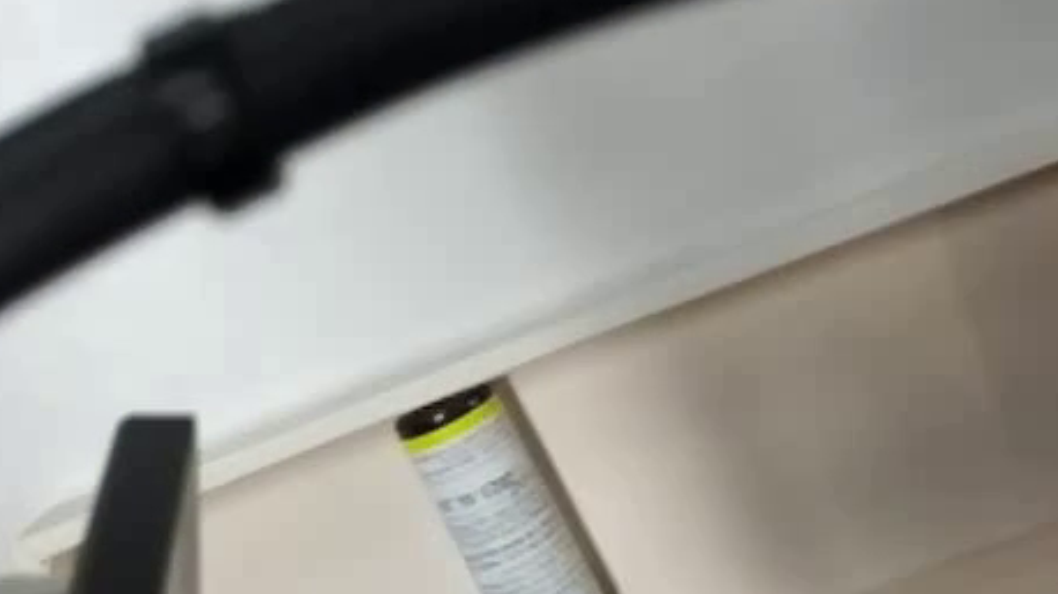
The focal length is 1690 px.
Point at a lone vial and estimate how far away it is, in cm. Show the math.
Pixel: (513, 544)
Endpoints: (474, 585), (580, 529)
Size in the image = √((580 - 474)² + (585 - 529)²) = 120 px
Actual size ≈ 2.6 cm
Distance from the camera = focal length × actual size / size in the image = 1690 × 2.6 / 120 = 36.6 cm
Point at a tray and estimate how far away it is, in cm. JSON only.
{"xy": [911, 350], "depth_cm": 37.7}
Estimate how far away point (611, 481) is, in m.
0.387
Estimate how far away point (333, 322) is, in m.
0.393
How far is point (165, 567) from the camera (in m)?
0.128
